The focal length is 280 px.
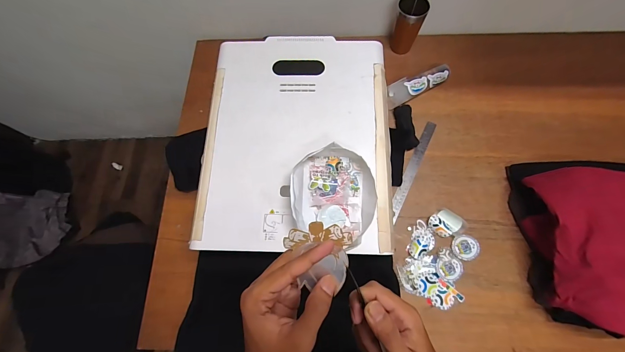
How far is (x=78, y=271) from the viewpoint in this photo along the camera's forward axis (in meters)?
1.247

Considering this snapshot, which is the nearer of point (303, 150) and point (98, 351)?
point (303, 150)

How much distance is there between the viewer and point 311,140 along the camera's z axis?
0.606 meters

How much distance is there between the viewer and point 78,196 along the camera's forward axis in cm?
161.9

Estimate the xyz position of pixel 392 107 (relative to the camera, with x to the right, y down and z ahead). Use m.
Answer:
(0.226, -0.195, 0.794)

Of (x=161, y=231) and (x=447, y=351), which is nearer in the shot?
(x=447, y=351)

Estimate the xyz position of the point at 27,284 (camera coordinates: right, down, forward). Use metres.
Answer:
(-1.059, 0.404, 1.041)

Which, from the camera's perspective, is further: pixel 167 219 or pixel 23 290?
pixel 23 290

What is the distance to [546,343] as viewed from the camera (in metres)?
0.618

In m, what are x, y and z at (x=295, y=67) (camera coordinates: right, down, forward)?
(-0.041, -0.257, 0.665)

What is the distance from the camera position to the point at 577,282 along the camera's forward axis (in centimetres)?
55.0

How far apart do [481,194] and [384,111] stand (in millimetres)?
346

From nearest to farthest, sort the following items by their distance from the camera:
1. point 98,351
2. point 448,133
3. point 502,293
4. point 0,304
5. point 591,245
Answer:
point 591,245 < point 502,293 < point 448,133 < point 98,351 < point 0,304

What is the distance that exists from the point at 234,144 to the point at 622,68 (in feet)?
3.610

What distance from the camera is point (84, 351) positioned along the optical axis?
124.0cm

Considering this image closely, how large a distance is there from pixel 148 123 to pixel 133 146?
0.174 meters

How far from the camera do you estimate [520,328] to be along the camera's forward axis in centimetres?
62.7

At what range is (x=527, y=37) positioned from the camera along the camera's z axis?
34.28 inches

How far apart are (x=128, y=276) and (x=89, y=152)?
831 millimetres

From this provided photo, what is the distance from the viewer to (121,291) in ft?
4.598

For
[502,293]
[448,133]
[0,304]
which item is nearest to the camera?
[502,293]

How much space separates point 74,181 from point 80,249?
60.9 centimetres

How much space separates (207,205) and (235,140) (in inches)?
5.95
